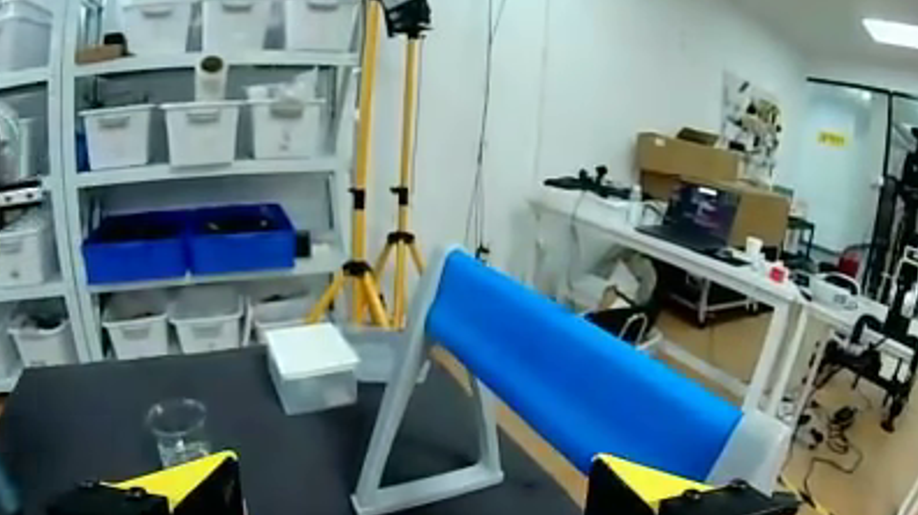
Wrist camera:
Is the white box seen at column 311, row 360's width bigger than 200 mm?

no

